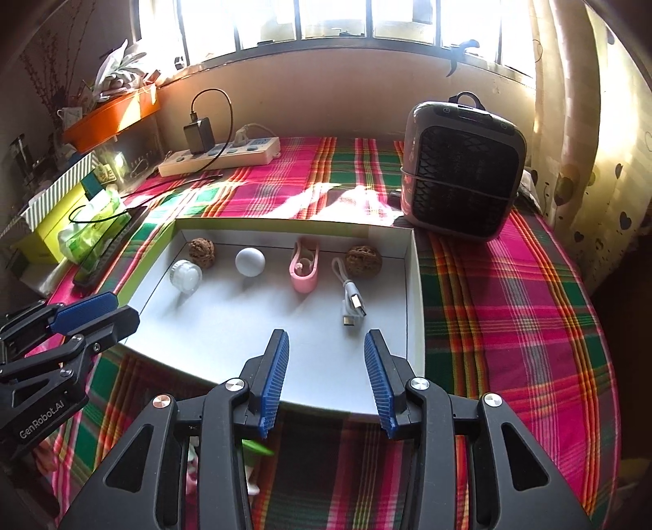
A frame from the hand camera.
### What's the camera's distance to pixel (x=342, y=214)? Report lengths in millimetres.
272 mm

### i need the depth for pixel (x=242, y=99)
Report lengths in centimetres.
43.5 cm

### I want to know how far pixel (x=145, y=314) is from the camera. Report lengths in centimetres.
19.2 cm

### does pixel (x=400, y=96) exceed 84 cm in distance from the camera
no

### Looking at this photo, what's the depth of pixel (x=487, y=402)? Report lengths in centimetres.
6.2 cm

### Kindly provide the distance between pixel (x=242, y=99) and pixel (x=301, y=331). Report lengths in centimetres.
52.3 cm

